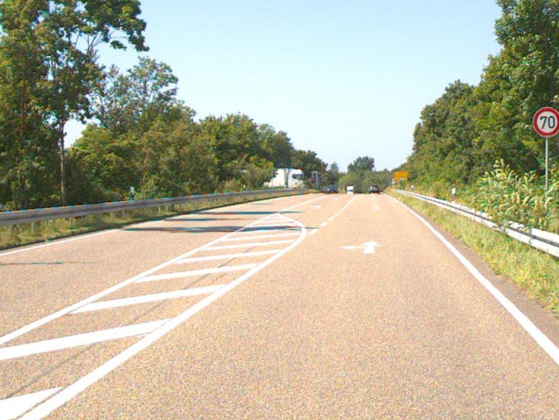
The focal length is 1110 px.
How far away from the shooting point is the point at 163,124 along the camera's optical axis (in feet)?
257

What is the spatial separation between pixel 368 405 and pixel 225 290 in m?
8.52

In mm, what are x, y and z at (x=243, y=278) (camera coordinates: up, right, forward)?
(-1044, -571, 17993)

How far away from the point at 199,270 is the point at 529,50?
81.1ft

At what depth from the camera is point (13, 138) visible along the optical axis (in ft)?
147

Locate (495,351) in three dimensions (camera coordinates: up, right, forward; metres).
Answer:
(-1.24, 1.97, 10.07)

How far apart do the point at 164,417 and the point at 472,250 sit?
18386 mm

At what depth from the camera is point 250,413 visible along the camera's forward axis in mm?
7430

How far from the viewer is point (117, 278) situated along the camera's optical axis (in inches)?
713

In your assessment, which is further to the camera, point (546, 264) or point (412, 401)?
point (546, 264)

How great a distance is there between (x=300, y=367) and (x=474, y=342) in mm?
2179

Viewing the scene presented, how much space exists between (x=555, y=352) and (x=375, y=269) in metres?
9.76

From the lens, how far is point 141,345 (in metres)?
10.7

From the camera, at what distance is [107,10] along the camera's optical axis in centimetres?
5271

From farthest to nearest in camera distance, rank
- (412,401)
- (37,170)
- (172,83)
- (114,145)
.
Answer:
(172,83) > (114,145) > (37,170) > (412,401)

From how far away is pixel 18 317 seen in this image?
13.0 metres

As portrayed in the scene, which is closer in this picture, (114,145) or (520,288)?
(520,288)

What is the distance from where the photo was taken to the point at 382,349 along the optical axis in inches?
407

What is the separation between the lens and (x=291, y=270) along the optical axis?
19.6m

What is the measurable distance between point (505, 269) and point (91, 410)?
11.9 m

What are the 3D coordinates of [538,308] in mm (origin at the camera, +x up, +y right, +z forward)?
(-1161, 3166, 13431)

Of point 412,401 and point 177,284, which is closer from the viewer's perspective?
point 412,401

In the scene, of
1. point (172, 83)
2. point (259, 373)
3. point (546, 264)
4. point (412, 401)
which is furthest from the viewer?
point (172, 83)
